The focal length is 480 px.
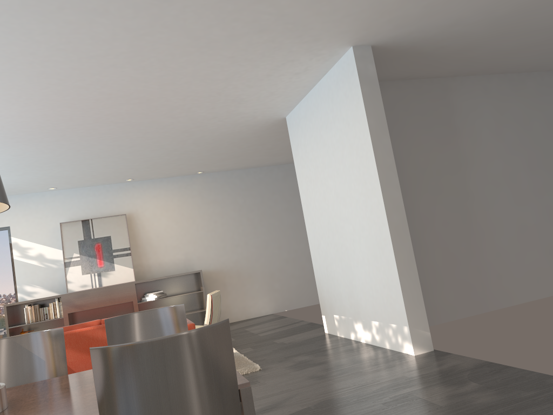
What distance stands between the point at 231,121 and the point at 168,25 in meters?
2.94

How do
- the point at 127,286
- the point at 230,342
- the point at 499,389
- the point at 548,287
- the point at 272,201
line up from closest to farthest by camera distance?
the point at 230,342, the point at 499,389, the point at 548,287, the point at 127,286, the point at 272,201

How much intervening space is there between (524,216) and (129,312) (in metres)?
6.65

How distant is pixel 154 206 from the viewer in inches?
383

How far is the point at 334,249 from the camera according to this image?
6033mm

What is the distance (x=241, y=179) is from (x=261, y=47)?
5861mm

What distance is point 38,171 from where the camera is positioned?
7.64 metres

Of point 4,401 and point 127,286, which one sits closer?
point 4,401

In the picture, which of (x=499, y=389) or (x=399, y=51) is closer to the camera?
(x=499, y=389)

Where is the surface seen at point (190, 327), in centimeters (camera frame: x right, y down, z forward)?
(-88, 127, 491)

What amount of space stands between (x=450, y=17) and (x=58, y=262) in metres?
7.87

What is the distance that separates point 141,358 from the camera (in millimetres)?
1513

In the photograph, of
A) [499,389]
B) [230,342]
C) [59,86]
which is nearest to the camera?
[230,342]

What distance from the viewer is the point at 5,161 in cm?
681

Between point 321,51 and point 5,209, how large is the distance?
11.6 ft

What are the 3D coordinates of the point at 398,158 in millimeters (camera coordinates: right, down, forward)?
(1558, -569, 6099)

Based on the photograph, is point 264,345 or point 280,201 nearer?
point 264,345

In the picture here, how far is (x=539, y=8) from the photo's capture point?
4.82 metres

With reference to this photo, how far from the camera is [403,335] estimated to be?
4.73 meters

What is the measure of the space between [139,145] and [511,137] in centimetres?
535

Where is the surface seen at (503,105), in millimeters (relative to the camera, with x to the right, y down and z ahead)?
(3180, -1378, 6721)

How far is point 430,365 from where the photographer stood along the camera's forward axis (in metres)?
4.16

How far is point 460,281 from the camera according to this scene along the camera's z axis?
6.07 meters
